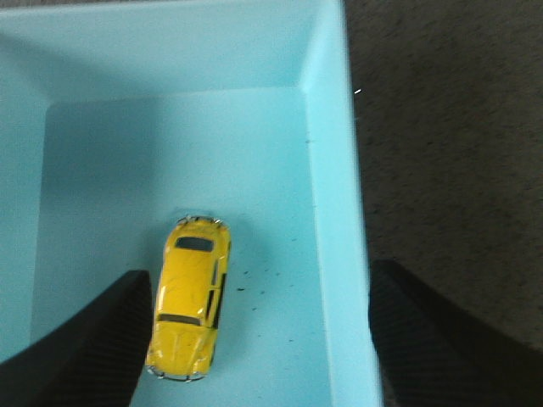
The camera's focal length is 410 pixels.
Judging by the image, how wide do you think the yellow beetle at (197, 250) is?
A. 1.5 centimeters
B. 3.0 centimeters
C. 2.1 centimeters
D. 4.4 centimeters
D
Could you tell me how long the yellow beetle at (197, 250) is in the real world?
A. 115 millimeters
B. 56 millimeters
A
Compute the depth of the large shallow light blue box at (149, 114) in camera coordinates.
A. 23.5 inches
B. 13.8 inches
B
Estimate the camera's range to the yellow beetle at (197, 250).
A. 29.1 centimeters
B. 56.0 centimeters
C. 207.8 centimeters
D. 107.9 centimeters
A
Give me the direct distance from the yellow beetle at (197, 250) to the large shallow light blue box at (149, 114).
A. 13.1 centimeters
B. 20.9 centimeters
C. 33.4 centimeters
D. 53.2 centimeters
A
